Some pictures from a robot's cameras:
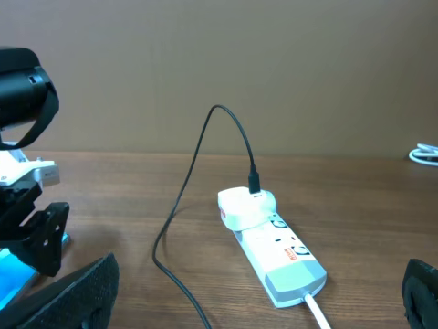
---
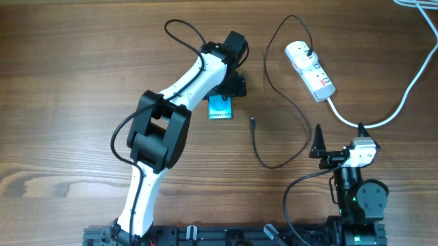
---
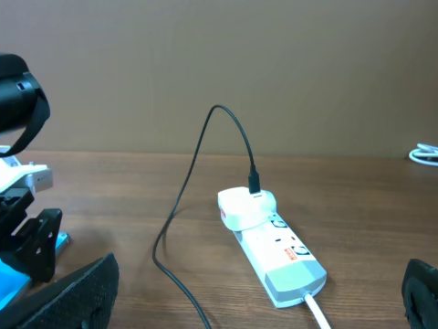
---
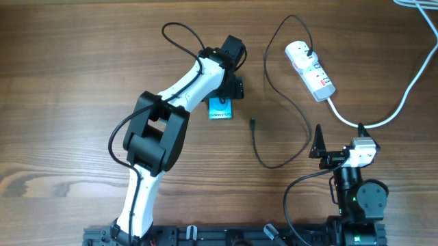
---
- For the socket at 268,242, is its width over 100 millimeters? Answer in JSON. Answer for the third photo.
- {"result": false}
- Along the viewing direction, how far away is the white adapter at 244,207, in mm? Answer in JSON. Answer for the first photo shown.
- {"result_mm": 363}
